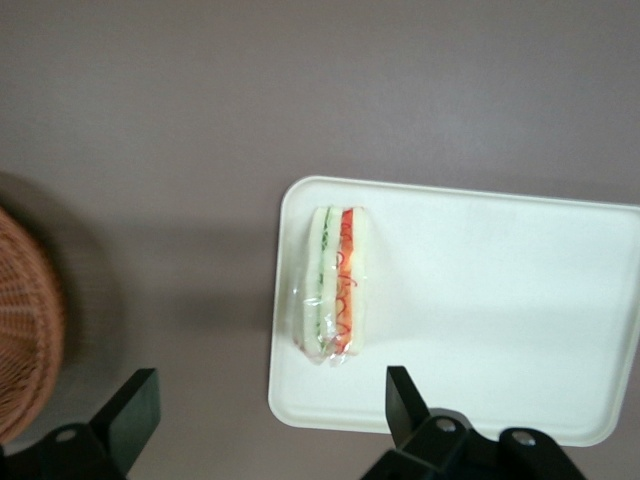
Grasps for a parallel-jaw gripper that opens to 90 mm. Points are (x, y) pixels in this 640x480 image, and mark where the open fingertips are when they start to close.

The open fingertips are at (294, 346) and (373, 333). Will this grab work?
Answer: Yes

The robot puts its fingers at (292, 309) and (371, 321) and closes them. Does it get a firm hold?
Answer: Yes

